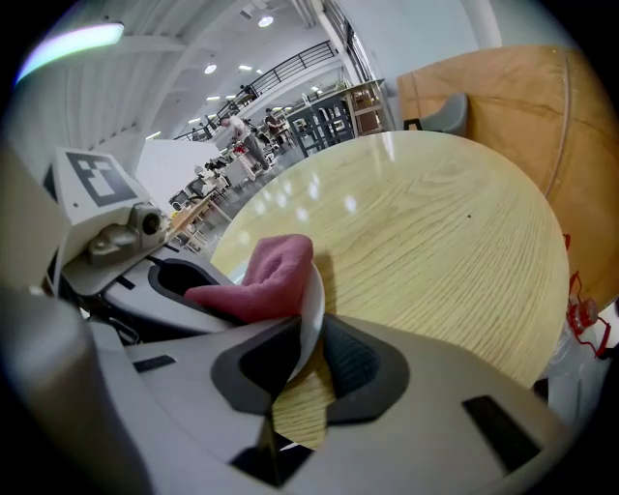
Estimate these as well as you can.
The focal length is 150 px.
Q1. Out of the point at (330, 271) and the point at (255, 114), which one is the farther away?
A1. The point at (255, 114).

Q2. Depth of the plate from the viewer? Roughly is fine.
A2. ~5 inches.

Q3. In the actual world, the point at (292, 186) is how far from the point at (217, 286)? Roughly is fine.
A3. ~11 inches.

